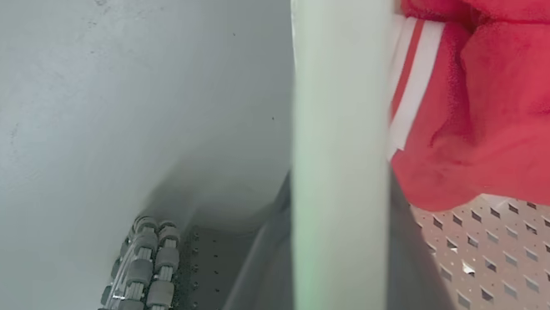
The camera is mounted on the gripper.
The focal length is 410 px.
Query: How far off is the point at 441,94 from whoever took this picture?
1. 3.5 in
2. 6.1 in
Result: 2
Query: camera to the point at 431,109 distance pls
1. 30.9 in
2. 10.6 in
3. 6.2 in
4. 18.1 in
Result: 3
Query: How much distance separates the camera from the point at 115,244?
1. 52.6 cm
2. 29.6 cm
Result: 1
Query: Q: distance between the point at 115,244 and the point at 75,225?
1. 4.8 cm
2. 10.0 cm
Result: 1
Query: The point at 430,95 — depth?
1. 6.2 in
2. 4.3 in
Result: 1
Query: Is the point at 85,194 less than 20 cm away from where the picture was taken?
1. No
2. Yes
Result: 1
